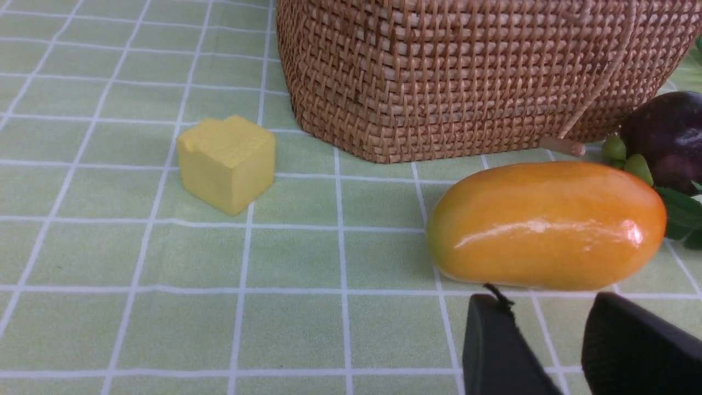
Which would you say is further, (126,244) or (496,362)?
(126,244)

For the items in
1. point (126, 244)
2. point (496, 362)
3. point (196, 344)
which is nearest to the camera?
point (496, 362)

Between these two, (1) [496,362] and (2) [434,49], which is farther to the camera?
(2) [434,49]

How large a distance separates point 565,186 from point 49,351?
225 millimetres

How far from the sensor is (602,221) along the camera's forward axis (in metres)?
0.213

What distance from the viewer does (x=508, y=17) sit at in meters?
0.250

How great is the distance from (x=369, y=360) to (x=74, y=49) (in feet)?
0.962

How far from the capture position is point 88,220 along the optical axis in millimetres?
240

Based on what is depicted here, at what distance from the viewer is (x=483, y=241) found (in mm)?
211

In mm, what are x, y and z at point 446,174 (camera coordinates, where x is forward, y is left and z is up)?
(302, -57, 18)

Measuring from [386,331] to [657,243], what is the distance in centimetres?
12.8

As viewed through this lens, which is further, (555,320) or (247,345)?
(555,320)

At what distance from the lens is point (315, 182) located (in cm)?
28.1

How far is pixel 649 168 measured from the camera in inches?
11.37

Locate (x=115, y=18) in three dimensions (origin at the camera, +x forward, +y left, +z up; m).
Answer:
(0.376, 0.179, 0.140)

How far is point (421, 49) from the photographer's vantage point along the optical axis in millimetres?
249

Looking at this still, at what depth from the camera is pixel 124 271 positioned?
0.223 meters

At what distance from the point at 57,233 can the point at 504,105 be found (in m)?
0.244

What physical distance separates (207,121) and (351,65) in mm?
80

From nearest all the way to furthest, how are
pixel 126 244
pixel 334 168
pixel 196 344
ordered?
pixel 196 344
pixel 126 244
pixel 334 168

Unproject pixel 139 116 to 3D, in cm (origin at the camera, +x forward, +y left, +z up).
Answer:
(30.1, 13.0, 5.3)

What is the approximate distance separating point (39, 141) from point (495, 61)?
0.252 metres

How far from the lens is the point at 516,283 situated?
225mm
